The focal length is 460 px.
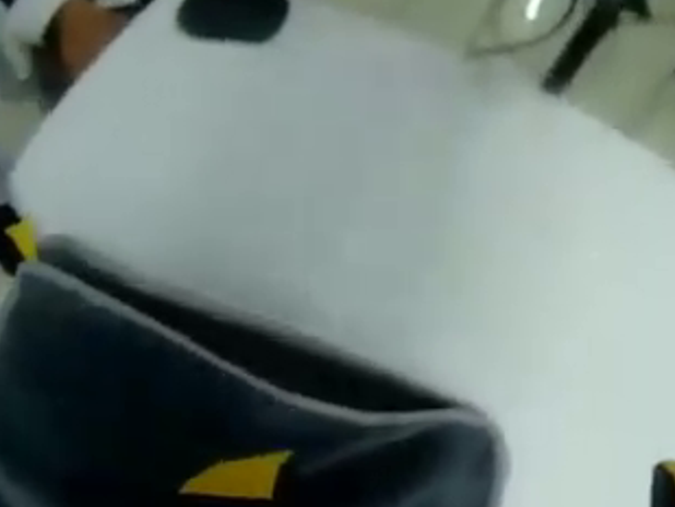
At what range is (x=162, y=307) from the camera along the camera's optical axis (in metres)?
0.269

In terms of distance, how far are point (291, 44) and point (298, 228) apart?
0.166 metres

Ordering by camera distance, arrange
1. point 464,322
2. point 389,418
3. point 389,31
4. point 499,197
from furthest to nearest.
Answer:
point 389,31 → point 499,197 → point 464,322 → point 389,418

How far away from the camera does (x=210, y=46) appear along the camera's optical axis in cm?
34.9

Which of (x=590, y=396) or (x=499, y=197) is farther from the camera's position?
(x=499, y=197)

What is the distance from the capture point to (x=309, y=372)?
25.7 cm

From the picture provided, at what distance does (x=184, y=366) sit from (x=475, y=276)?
190 millimetres

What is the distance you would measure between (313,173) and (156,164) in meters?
0.114

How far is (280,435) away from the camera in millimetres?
236

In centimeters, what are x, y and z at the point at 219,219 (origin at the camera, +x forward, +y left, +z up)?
(29.5, 7.8, 2.1)

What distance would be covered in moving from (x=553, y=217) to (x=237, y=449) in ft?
0.879

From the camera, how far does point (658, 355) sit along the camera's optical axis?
0.909ft

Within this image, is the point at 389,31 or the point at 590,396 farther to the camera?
the point at 389,31

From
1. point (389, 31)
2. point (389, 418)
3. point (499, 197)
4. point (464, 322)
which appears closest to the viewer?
point (389, 418)

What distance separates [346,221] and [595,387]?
7.98 inches

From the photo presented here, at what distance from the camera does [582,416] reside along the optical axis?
259mm

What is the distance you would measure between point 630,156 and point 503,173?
0.461 ft

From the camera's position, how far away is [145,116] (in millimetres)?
320

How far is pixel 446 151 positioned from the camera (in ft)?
1.073

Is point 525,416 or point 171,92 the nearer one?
point 525,416

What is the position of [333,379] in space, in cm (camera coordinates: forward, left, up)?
(25.7, 0.4, -7.1)

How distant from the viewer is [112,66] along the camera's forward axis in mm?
337

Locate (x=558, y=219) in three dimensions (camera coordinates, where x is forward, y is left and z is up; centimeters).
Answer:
(31.4, -16.3, 2.6)
